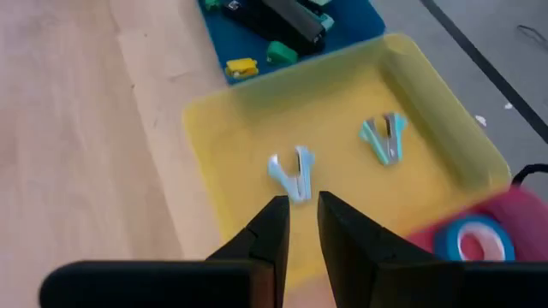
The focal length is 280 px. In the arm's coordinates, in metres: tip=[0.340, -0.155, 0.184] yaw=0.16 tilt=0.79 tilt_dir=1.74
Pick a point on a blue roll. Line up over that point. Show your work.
Blue roll: pixel (473, 242)
Spot straight below the gripper: (286, 251)
Gap right in the picture ≈ 0.188 m
Gap up in the picture ≈ 0.008 m
Picture right, in the arm's axes = (cos(yaw), sin(yaw)) = (cos(0.16), sin(0.16)) = (0.987, 0.159)
Picture up, in the arm's axes = (-sin(yaw), cos(yaw)) = (-0.159, 0.987)
Move = gap right × picture right + gap up × picture up = 0.188 × (0.987, 0.159) + 0.008 × (-0.159, 0.987) = (0.184, 0.038) m
Target = tip + move = (0.340, -0.155) + (0.184, 0.038) = (0.524, -0.117) m
Distance to move = √(0.184² + 0.038²) = 0.188 m
Lined up before moving (within 0.02 m)? 0.188 ≥ 0.02, so no
